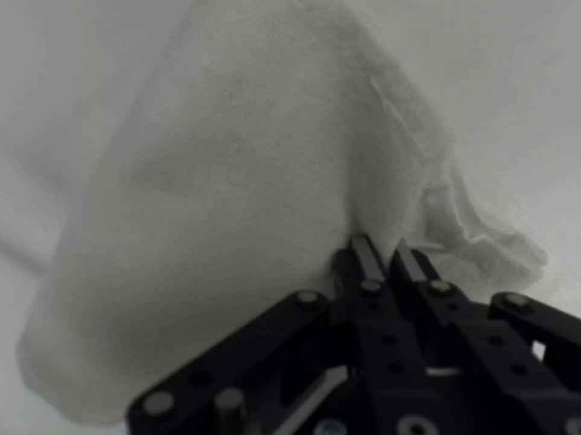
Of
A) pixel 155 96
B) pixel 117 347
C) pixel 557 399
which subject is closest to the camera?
pixel 557 399

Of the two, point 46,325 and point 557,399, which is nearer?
point 557,399

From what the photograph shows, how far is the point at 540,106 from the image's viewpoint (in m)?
0.17

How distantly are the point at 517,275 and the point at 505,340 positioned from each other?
90mm

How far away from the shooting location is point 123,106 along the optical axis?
0.15 metres

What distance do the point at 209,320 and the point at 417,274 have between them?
0.269ft

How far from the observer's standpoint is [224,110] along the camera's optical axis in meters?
0.15

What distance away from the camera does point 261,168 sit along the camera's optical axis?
0.15 m

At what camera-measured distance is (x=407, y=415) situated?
7.3 cm

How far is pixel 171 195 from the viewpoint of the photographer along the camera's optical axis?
0.15 m

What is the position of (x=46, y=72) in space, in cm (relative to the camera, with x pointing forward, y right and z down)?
(14.3, -7.8, -4.6)

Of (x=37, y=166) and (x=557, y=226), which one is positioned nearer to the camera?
(x=37, y=166)

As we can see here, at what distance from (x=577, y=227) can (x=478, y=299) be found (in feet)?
0.18

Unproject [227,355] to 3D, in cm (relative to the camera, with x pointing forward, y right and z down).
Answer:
(9.6, -1.4, 3.0)

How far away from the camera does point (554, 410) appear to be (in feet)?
0.25

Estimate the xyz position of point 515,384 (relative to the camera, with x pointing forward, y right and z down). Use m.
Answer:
(0.085, 0.043, 0.032)

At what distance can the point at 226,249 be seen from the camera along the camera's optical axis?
16.3 cm

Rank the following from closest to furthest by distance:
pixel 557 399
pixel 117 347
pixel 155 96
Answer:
pixel 557 399
pixel 155 96
pixel 117 347

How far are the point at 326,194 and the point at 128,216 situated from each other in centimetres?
7.0

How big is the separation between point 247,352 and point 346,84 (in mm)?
96

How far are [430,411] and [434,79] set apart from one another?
0.12 meters

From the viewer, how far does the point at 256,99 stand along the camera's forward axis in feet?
0.49

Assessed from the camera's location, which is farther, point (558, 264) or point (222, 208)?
point (558, 264)
